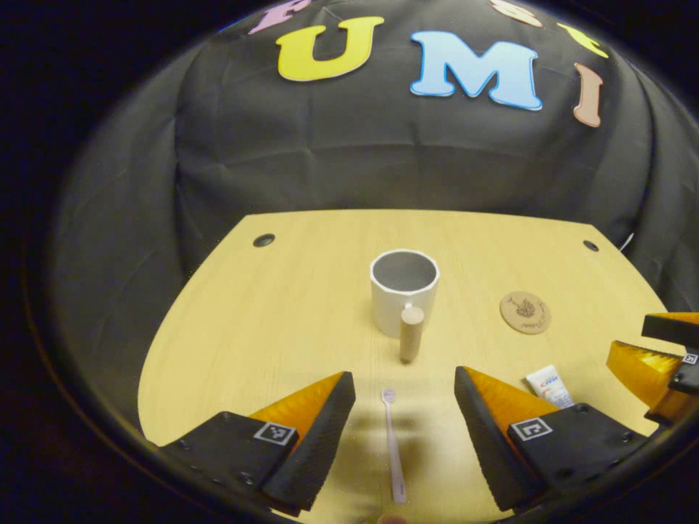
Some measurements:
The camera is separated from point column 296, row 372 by 10.3 inches.
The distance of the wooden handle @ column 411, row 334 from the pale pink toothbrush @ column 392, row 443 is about 5.7 inches.
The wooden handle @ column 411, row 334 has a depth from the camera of 8.2 inches.
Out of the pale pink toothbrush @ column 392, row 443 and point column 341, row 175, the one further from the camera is point column 341, row 175.
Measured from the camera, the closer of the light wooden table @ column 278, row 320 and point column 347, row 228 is the light wooden table @ column 278, row 320.
